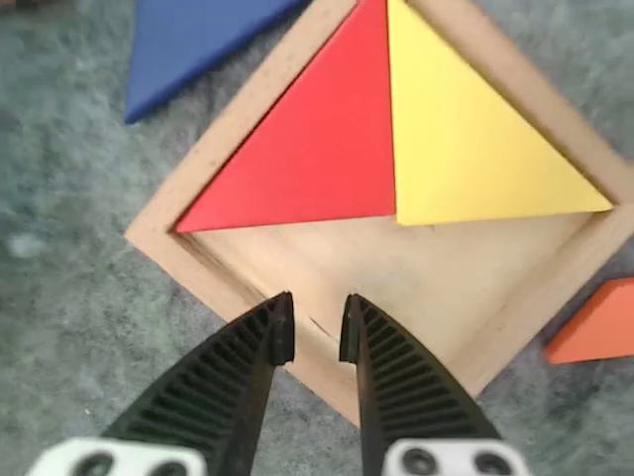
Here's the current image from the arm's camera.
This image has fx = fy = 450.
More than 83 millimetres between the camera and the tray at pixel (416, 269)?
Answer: Yes.
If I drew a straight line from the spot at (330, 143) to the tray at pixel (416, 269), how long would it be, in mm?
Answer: 51 millimetres.
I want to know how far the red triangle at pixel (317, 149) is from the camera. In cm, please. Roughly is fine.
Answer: 13 centimetres.
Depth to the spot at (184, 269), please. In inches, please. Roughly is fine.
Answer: 5 inches.
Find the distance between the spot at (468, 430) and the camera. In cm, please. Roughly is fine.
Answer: 8 centimetres.
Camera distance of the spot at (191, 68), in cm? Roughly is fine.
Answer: 13 centimetres.
